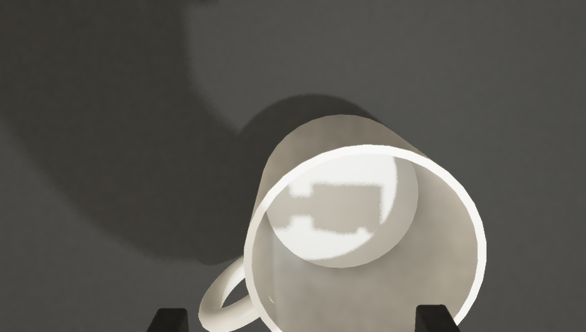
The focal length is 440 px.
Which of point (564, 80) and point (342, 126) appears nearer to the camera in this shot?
point (342, 126)

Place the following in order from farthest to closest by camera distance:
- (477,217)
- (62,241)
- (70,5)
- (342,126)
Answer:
(62,241) → (70,5) → (342,126) → (477,217)

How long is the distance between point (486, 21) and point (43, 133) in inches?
9.33

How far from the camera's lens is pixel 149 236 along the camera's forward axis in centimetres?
24.8

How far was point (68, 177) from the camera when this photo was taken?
0.24 m

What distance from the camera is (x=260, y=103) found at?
0.23 metres

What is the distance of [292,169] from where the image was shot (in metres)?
0.15

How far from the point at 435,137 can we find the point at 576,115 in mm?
74

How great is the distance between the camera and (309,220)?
24.2 centimetres

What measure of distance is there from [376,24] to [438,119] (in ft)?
0.19

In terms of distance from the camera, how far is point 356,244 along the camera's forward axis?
0.24 m

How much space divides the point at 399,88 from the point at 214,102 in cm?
9.7

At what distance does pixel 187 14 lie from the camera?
0.722ft

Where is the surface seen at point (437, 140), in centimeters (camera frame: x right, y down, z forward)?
(7.7, -1.4, 23.5)

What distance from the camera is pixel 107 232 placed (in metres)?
0.25

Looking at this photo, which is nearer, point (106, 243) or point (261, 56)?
point (261, 56)

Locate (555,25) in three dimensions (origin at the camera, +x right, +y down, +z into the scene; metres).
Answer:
(0.132, -0.071, 0.221)
